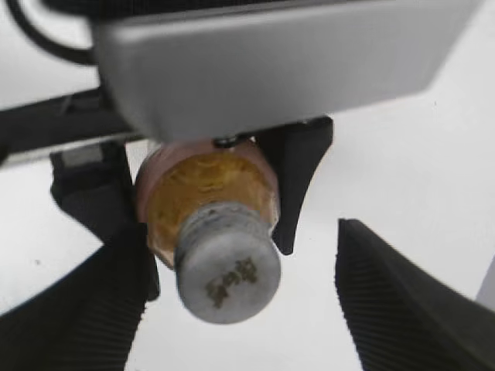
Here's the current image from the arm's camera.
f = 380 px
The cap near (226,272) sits 1.9 cm from the gripper's fingertips.
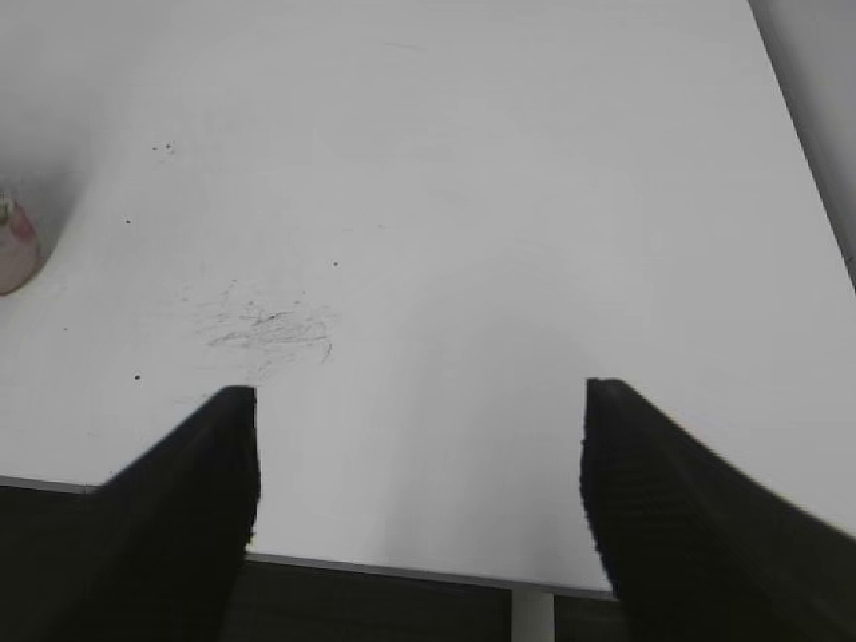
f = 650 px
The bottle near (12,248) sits 38.0 cm from the gripper's fingertips.
